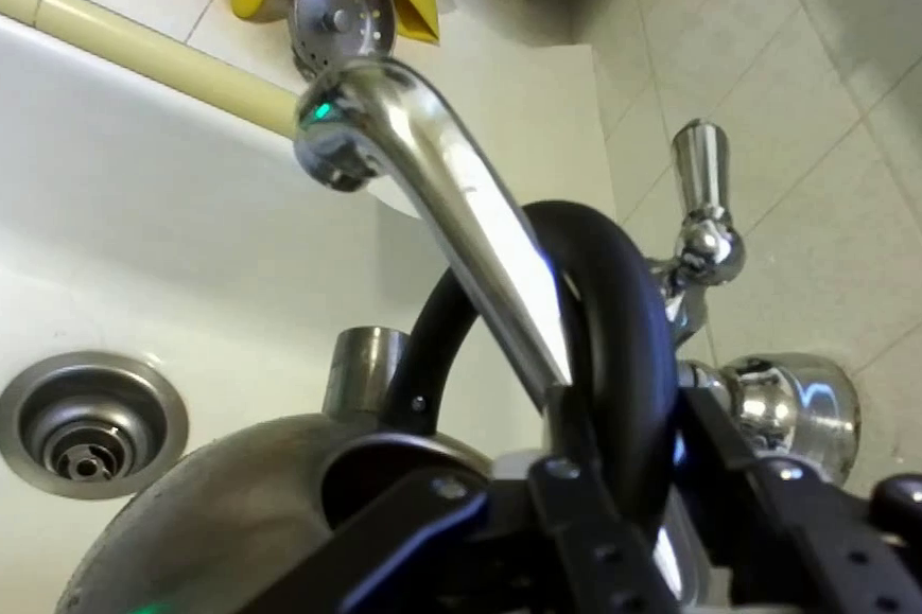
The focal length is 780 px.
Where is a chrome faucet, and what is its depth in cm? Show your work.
Pixel: (381, 126)
Opposite edges: (318, 77), (562, 323)
Span in pixels = √((562 − 318)² + (323 − 77)²) = 346 px
Actual span ≈ 8.4 cm
Depth = focal length × actual span ÷ span in pixels = 780 × 8.4 ÷ 346 = 18.9 cm
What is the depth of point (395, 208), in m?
0.524
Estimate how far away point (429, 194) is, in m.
0.177
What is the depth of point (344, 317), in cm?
58.0
